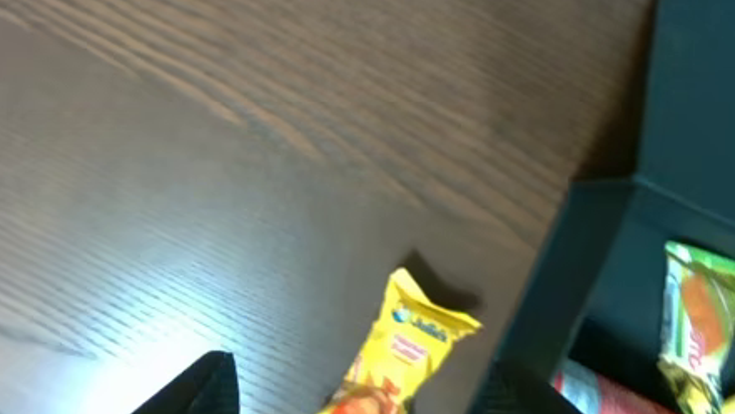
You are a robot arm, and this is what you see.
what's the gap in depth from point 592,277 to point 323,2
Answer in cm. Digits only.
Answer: 6.8
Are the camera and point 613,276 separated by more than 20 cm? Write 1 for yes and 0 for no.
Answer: 1
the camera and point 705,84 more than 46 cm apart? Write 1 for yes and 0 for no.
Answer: 0
